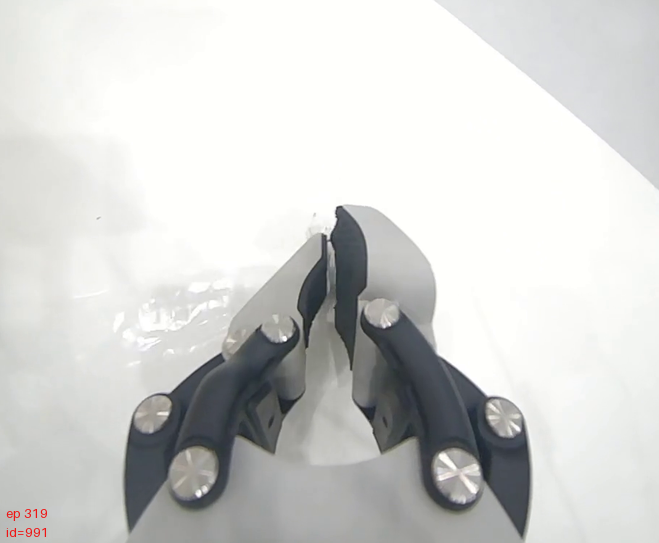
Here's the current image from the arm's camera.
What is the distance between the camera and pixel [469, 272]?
146 millimeters
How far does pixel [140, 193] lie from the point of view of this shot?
130 millimeters
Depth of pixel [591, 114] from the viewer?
875 millimeters
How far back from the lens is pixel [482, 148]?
151 millimeters
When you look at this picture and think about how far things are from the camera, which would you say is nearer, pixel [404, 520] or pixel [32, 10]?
pixel [404, 520]
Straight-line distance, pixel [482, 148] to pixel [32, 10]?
202 millimeters
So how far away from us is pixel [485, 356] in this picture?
145 millimeters
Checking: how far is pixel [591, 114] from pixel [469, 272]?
1089 millimeters
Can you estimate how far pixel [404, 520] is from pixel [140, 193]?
132 millimeters
